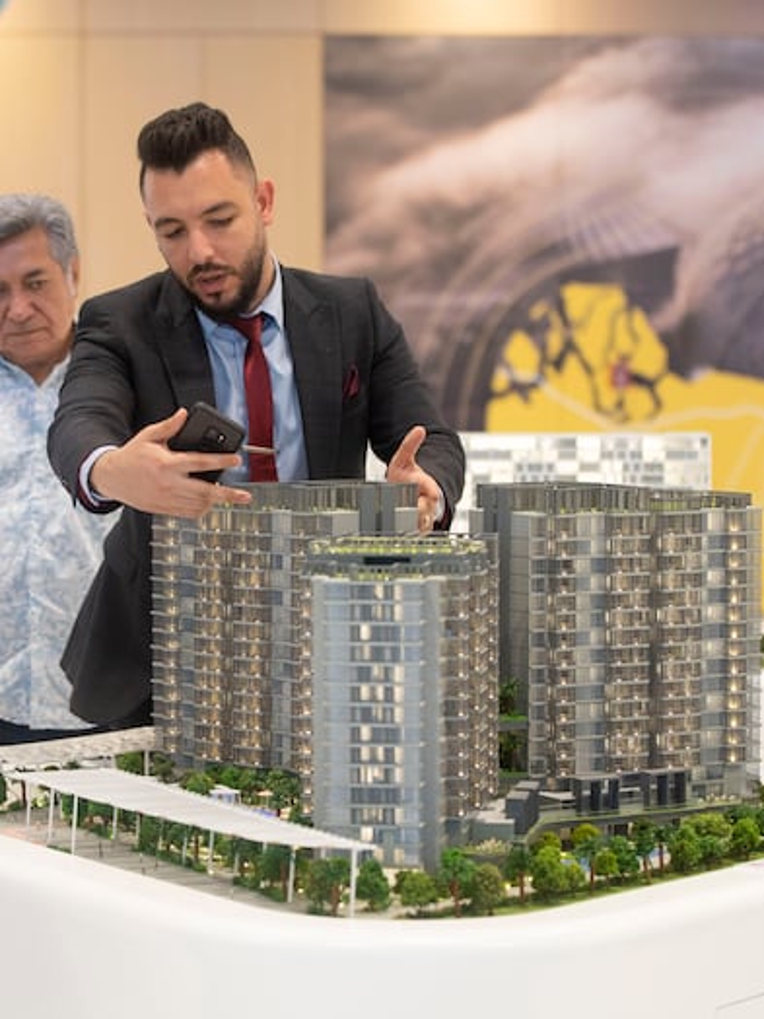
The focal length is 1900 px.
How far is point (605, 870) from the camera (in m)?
1.929
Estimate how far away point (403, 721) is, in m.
1.943
